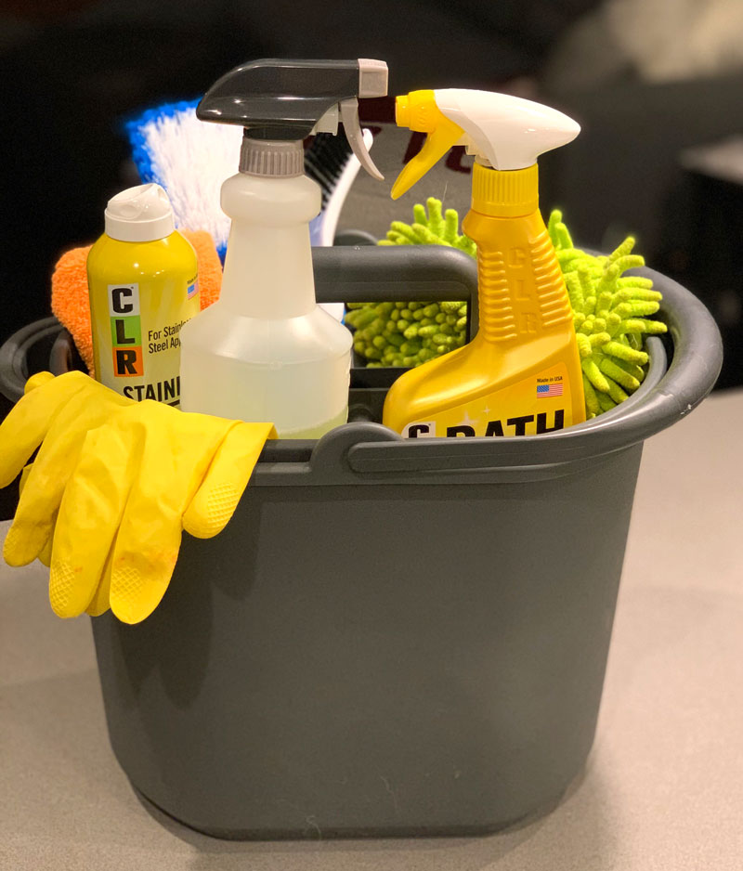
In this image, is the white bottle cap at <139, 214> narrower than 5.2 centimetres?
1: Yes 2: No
1
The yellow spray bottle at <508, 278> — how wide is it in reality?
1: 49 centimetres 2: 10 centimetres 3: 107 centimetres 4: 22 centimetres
2
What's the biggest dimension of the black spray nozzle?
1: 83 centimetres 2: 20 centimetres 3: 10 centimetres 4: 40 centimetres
3
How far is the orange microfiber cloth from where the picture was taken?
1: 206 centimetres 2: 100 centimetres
2
